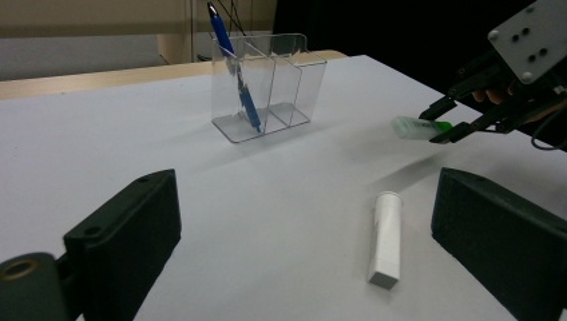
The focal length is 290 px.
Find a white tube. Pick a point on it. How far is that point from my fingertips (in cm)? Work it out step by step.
Where the fingertips would meet: pixel (308, 180), depth ~ 11.4 cm
White tube: pixel (384, 262), depth ~ 22.1 cm
Forward = object depth - fingertip depth = 22.1 - 11.4 = 10.7 cm
Right of the fingertips ~ 6.7 cm
Down from the fingertips ~ 7.0 cm
Straight-line distance = sqrt(forward**2 + right**2 + down**2) = sqrt(10.7**2 + 6.7**2 + 7.0**2) = 14.4 cm
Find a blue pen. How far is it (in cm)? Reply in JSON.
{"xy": [217, 23], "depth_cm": 29.5}
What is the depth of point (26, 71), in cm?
166.3
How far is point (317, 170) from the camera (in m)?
0.326
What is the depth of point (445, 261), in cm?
25.6
